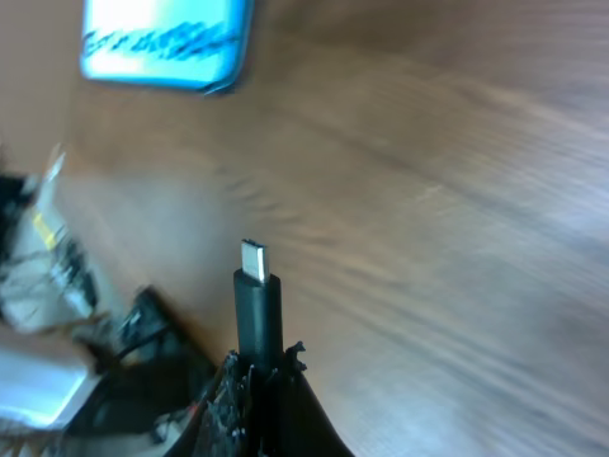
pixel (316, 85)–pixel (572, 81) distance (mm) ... 209
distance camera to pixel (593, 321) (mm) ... 269
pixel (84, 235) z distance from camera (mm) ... 701
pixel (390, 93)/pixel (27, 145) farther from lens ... pixel (27, 145)
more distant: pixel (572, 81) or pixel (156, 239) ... pixel (156, 239)
